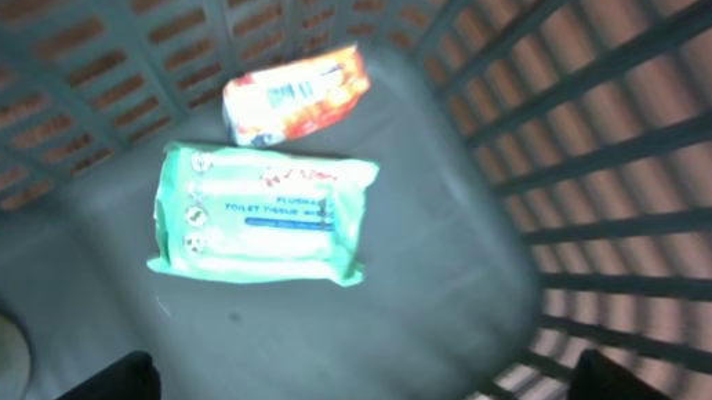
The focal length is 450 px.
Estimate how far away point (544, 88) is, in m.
0.204
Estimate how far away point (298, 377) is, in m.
0.272
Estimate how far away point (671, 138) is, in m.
0.163
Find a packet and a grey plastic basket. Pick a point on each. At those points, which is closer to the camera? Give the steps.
Packet: pixel (260, 210), depth: about 25.2 cm
Grey plastic basket: pixel (600, 72), depth: about 17.4 cm
Depths: 17.4 < 25.2
Closer: grey plastic basket
